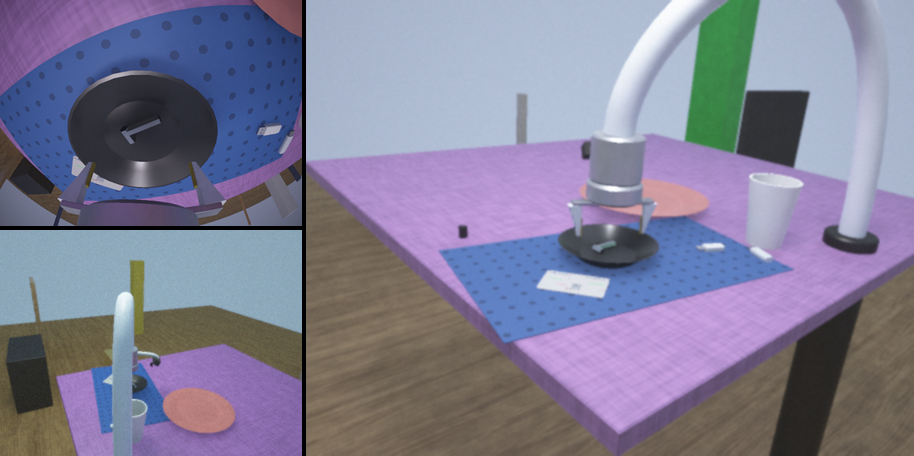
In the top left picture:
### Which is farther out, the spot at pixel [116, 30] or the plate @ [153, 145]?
The plate @ [153, 145]

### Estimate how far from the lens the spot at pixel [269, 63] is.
11.3 cm

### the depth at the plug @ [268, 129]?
14.8 cm

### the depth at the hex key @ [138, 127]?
13.7 cm

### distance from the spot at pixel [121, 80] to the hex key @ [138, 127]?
5.1 cm

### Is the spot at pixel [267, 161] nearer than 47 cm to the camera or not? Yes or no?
Yes

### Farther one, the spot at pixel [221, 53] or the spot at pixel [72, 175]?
The spot at pixel [72, 175]

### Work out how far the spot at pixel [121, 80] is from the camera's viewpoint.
10.5 cm

